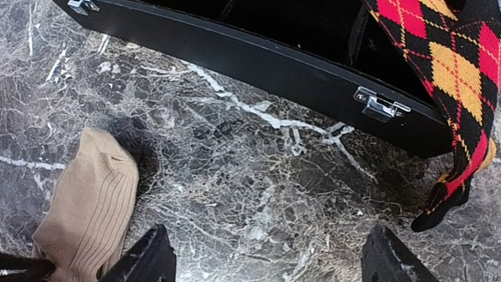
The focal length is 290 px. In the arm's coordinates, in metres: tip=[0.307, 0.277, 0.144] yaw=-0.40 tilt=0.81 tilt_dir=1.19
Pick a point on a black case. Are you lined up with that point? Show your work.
Black case: at (242, 7)
Spot straight below the gripper: (274, 219)
Error right in the image ≈ -0.021 m
Error up in the image ≈ 0.147 m
Image right, in the arm's axes = (cos(yaw), sin(yaw)) = (cos(-0.40), sin(-0.40)) = (0.921, -0.389)
Image up, in the arm's axes = (-sin(yaw), cos(yaw)) = (0.389, 0.921)
Move = error right · image right + error up · image up = -0.021 · (0.921, -0.389) + 0.147 · (0.389, 0.921) = (0.038, 0.144) m
New position = tip + move = (0.307, 0.277) + (0.038, 0.144) = (0.345, 0.421) m
Distance to move = √(0.038² + 0.144²) = 0.149 m
Lined up (within 0.02 m)? 0.149 ≥ 0.02, so no
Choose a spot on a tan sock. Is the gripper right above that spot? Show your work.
Tan sock: at (80, 235)
Spot straight below the gripper: (274, 219)
Error right in the image ≈ -0.169 m
Error up in the image ≈ -0.024 m
Image right, in the arm's axes = (cos(yaw), sin(yaw)) = (cos(-0.40), sin(-0.40)) = (0.921, -0.389)
Image up, in the arm's axes = (-sin(yaw), cos(yaw)) = (0.389, 0.921)
Move = error right · image right + error up · image up = -0.169 · (0.921, -0.389) + (-0.024) · (0.389, 0.921) = (-0.165, 0.044) m
New position = tip + move = (0.307, 0.277) + (-0.165, 0.044) = (0.142, 0.321) m
Distance to move = √((-0.165)² + 0.044²) = 0.171 m
Lined up (within 0.02 m)? 0.171 ≥ 0.02, so no
